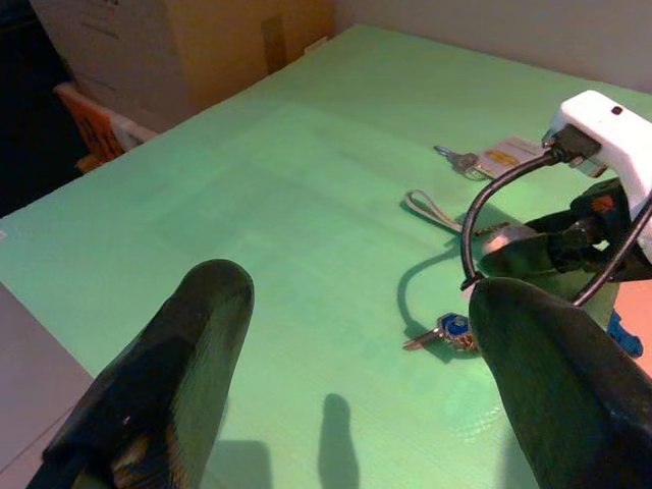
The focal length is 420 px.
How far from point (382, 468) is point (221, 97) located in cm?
48.7

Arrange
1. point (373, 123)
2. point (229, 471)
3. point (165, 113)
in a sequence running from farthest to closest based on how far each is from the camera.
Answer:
point (165, 113)
point (373, 123)
point (229, 471)

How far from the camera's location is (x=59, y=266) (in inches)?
12.72

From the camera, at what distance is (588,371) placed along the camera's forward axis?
6.3 centimetres

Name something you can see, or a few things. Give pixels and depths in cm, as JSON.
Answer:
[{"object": "blue-headed key", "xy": [447, 328], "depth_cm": 26.4}]

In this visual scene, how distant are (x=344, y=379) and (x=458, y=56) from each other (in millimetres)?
495

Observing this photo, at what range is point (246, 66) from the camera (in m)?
0.56

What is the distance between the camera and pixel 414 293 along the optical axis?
292 mm

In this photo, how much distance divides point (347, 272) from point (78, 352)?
190 mm

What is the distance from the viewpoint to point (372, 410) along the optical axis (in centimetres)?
23.6

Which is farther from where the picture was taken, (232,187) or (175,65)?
(175,65)

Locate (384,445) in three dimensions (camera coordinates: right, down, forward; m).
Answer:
(0.029, 0.108, 0.223)

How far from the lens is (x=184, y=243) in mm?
335

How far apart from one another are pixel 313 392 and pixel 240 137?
295 millimetres

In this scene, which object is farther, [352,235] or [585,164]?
[352,235]

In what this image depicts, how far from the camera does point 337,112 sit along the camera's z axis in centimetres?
47.0

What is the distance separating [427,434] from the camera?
0.740ft

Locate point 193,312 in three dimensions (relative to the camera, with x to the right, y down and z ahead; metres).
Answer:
(-0.025, 0.012, 0.074)
